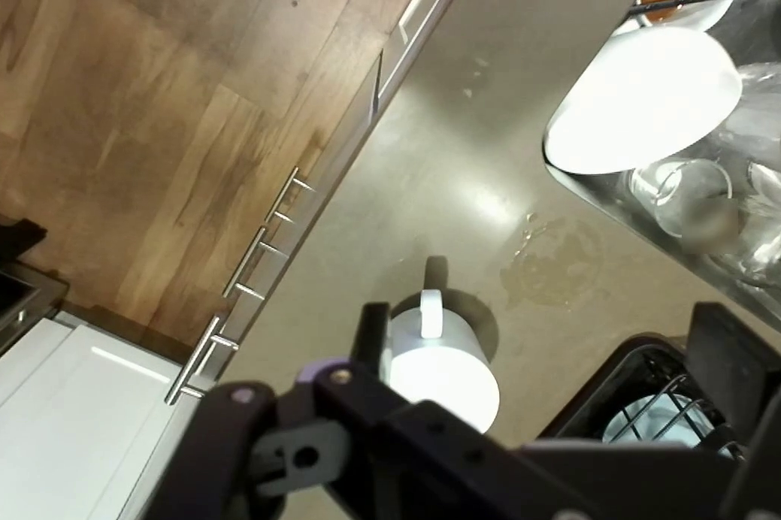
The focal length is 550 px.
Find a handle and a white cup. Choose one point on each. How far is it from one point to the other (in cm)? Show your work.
Handle: pixel (431, 299), depth: about 35.8 cm
White cup: pixel (434, 369), depth: about 35.8 cm
Difference in the image plane: about 4.6 cm
Depth difference = 35.8 - 35.8 = 0.0 cm
Distance = sqrt(difference in the image plane^2 + depth difference^2) = sqrt(4.6^2 + 0.0^2) = 4.6 cm
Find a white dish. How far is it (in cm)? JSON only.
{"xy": [655, 92], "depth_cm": 45.2}
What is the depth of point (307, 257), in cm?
39.3
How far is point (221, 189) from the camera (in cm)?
130.2
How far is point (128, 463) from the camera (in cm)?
110.7
